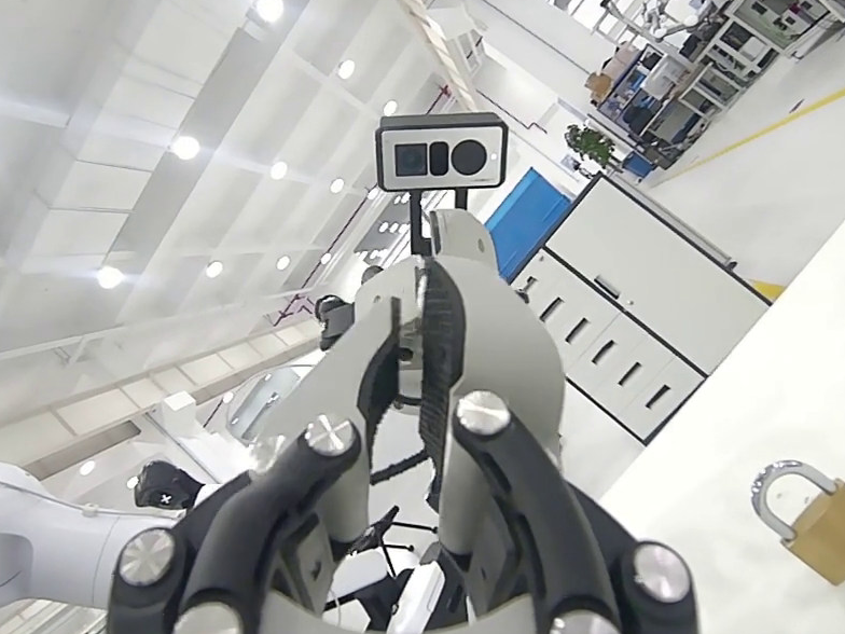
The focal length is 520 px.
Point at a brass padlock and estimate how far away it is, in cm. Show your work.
Location: (822, 527)
Opposite edges: (787, 549), (841, 480)
Apparent span = sqrt((841 - 787)**2 + (549 - 480)**2) = 88 px
Actual span ~ 4.4 cm
Depth = focal length * actual span / apparent span = 520 * 4.4 / 88 = 26.0 cm
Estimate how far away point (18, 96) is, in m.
3.032
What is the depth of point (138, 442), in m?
5.418
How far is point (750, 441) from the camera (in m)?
0.389
